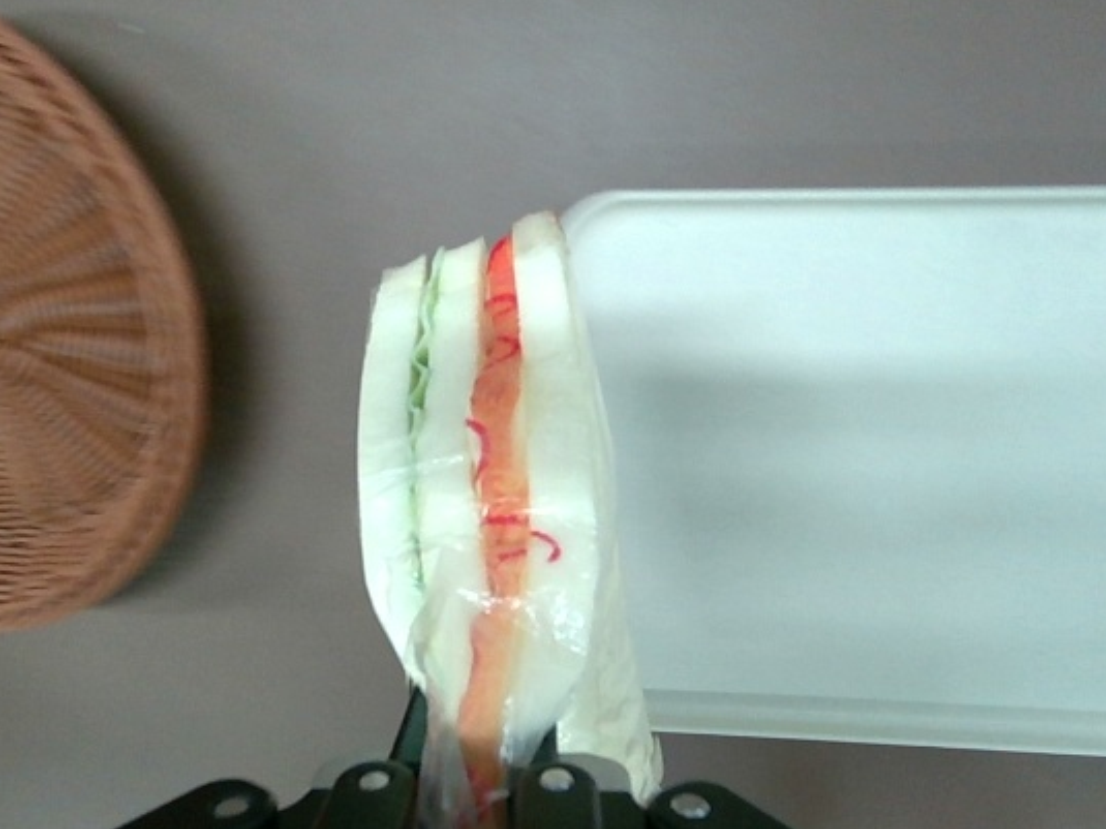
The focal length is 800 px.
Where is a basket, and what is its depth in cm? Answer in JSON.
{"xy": [5, 387], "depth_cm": 39.7}
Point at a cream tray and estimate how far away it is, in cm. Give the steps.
Location: (918, 451)
Edges: (884, 191), (884, 743)
Apparent span = 743 - 191 = 552 px
Real span ≈ 26.8 cm
Depth = focal length * real span / apparent span = 800 * 26.8 / 552 = 38.8 cm
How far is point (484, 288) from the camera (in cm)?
17.1
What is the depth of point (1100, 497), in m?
0.361
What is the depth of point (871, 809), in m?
0.423
